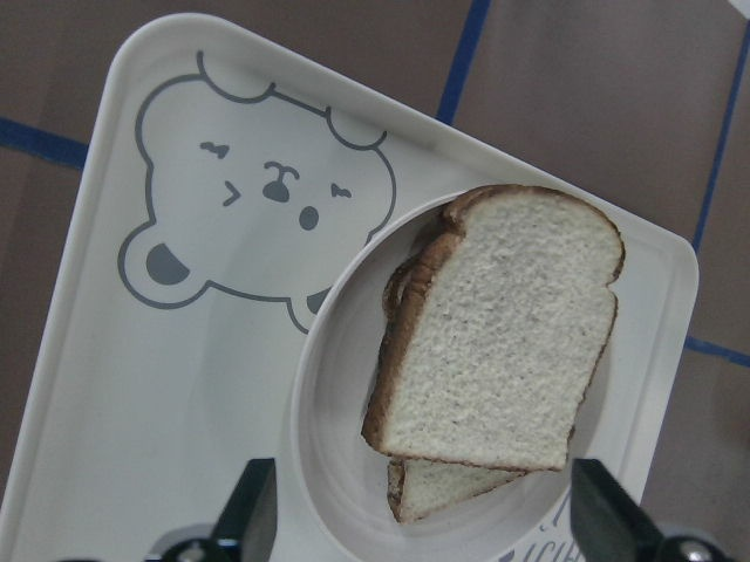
[request] How distant is the bread located at [498, 333] from the gripper fingertips?
[reply] roughly 10.5 cm
